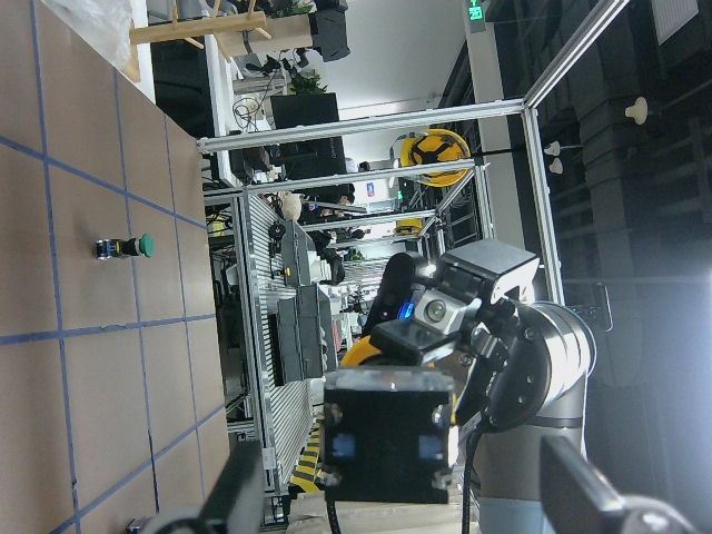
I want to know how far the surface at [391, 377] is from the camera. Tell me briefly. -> The surface at [391, 377] lies at roughly 20.9 cm from the camera.
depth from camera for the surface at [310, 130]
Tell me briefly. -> Measured from the camera, the surface at [310, 130] is 145.5 cm away.
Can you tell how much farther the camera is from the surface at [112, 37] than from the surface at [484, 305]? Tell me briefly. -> The surface at [112, 37] sits deeper in the scene than the surface at [484, 305], by 70.6 cm.
